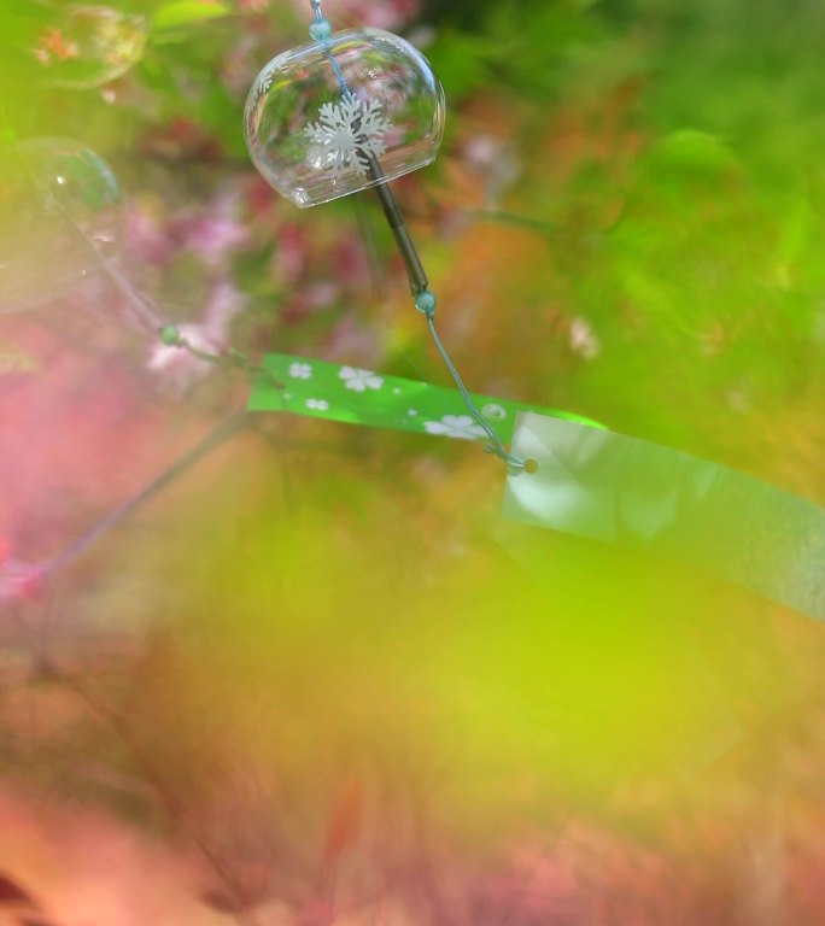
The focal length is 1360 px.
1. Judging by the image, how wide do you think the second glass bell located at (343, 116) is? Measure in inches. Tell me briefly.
I'd estimate 3.0 inches.
